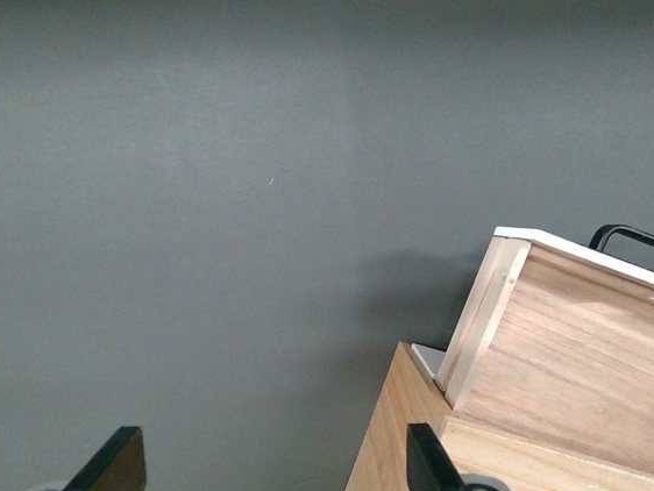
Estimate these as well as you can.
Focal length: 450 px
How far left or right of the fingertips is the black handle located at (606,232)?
10.8 inches to the right
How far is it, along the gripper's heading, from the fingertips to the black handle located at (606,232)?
about 9.3 inches
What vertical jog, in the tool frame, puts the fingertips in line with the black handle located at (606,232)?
3.4 inches up
